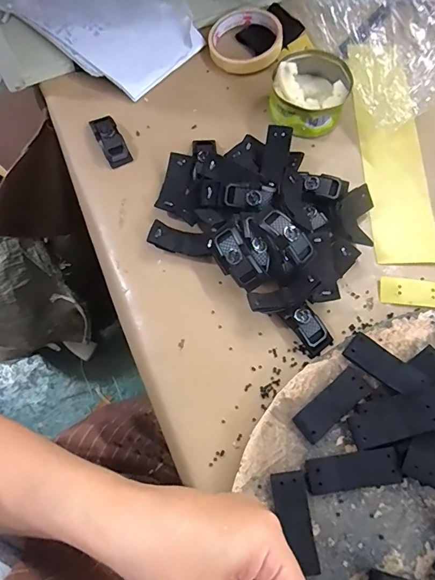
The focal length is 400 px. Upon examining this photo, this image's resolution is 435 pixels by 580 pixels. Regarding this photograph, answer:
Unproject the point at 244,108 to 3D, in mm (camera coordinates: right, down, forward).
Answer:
(31, -212, 469)

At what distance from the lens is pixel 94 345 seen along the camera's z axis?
3.477 ft

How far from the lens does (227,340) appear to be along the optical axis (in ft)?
1.188

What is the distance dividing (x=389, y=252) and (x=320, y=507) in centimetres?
23.9

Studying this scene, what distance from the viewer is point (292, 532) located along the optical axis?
292mm

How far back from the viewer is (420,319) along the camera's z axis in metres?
0.358

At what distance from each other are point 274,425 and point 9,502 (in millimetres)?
189

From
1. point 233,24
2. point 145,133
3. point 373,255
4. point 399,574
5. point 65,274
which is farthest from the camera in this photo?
point 65,274

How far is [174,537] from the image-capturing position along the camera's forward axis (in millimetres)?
202

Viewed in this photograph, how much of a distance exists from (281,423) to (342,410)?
1.98 inches

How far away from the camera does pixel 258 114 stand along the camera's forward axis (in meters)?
0.466

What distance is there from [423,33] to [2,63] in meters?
0.491

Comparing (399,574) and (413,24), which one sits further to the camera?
(413,24)

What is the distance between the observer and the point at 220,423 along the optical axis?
337mm

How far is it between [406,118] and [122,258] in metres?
0.352

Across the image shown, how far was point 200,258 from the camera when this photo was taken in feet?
1.283

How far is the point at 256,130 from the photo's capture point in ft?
1.513

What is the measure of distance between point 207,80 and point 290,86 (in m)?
0.113

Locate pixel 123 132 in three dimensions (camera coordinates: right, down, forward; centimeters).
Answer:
(-10.4, -17.4, 44.4)

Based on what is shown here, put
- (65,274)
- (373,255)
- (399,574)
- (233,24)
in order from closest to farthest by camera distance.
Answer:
(399,574) → (373,255) → (233,24) → (65,274)

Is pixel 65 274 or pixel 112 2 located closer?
pixel 112 2

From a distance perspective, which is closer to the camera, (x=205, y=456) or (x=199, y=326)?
(x=205, y=456)

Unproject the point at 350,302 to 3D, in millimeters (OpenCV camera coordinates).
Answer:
(126, 11, 379)
